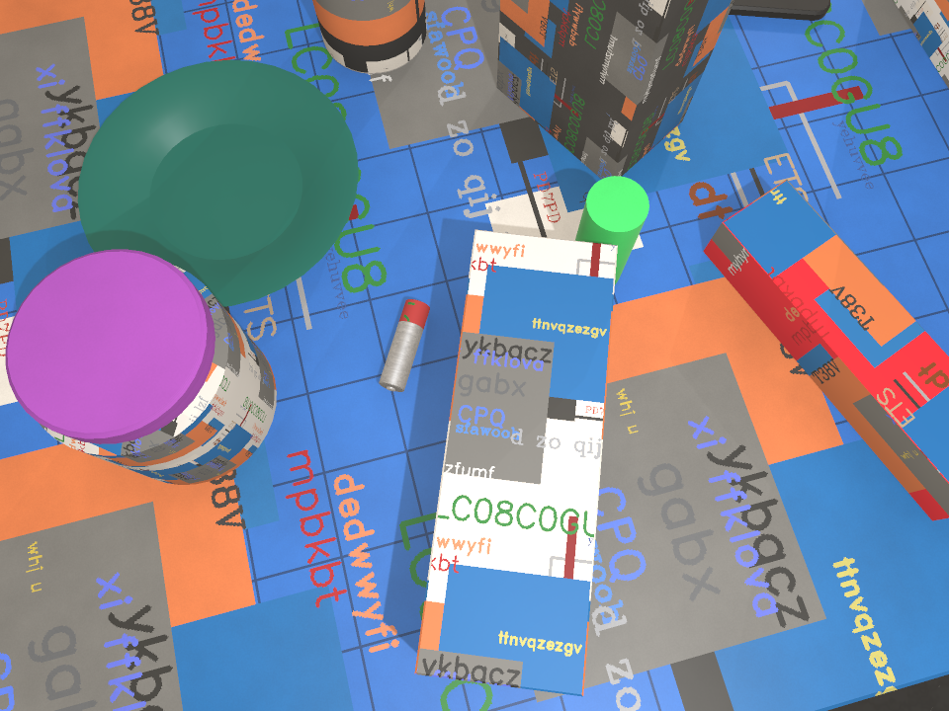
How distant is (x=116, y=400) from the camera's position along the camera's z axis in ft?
1.035

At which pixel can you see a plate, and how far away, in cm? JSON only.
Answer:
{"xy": [222, 176], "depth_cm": 46.8}

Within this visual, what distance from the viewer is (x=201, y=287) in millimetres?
349

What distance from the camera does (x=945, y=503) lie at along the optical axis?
0.391 m

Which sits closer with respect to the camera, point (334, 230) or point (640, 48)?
point (640, 48)

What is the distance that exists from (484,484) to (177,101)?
0.306 m

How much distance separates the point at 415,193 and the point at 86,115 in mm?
211

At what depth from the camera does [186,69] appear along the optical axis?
473mm

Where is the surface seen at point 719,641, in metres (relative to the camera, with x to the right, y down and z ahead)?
(0.122, 0.143, 0.394)

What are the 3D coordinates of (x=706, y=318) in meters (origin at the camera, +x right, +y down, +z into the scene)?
(0.131, -0.021, 0.445)

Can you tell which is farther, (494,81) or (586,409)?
(494,81)

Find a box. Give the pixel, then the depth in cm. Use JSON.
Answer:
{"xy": [522, 467], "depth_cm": 34.6}

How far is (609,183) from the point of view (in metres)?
0.384

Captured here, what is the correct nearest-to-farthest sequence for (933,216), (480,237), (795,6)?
1. (480,237)
2. (933,216)
3. (795,6)

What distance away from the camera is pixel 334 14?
445 mm

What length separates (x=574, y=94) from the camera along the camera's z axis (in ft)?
1.402

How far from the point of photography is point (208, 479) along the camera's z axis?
408mm

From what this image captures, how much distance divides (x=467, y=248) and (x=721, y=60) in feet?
0.674

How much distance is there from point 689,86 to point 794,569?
0.869ft
